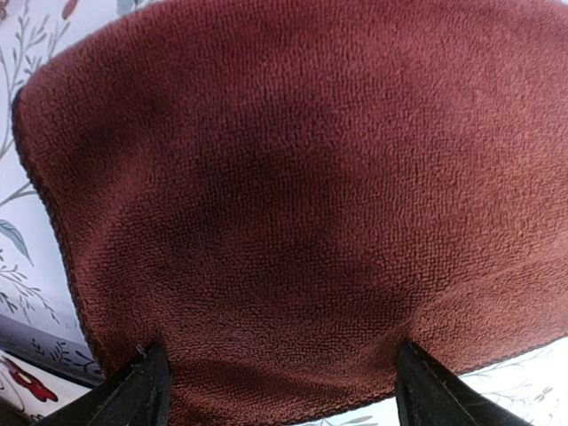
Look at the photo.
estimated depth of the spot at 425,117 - 0.077 m
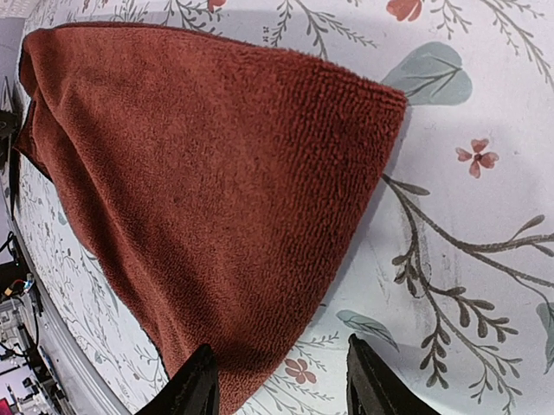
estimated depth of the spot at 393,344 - 0.086 m
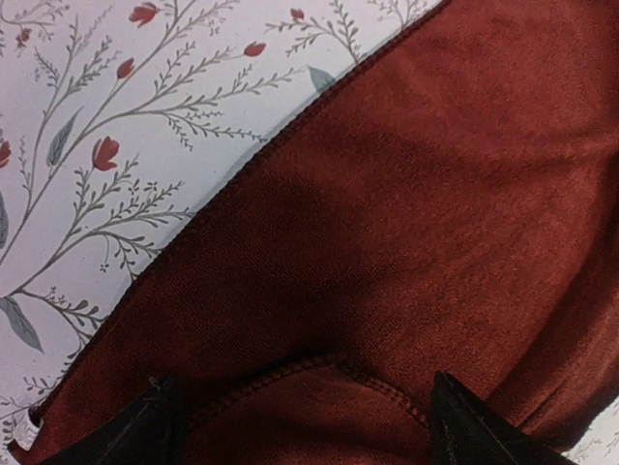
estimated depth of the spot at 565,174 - 0.133 m
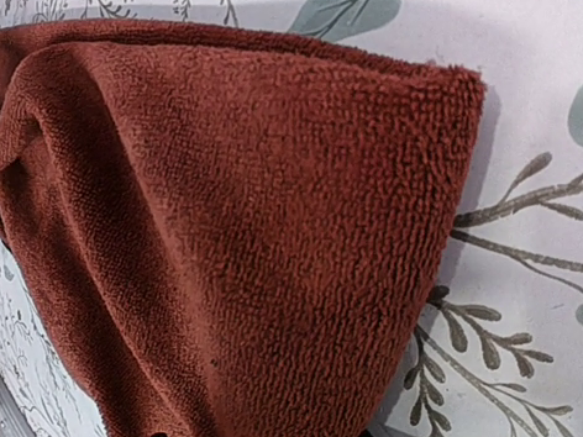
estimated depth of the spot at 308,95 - 0.073 m
